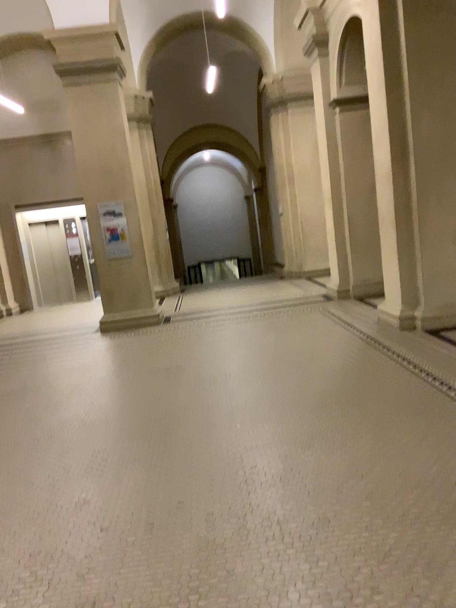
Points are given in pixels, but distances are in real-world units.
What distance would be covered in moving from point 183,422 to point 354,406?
1267 millimetres

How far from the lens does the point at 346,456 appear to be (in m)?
2.95

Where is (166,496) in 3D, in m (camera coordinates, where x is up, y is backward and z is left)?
(-1.10, -2.78, 0.33)

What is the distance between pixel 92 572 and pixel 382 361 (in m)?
3.10

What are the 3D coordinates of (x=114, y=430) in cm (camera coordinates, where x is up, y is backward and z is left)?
(-100, -381, 86)

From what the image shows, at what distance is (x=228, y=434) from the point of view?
137 inches

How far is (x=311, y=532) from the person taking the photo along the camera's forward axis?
231 cm

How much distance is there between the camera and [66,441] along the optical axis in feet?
12.2

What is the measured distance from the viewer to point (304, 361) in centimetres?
483

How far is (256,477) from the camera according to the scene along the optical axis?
2859mm

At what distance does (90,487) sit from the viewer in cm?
300

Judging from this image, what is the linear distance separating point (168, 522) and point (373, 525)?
99 cm

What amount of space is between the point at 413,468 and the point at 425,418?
25.9 inches

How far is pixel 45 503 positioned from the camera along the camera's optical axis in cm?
288

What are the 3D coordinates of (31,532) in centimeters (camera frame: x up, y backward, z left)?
(-122, -262, 102)

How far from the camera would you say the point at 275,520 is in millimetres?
2439
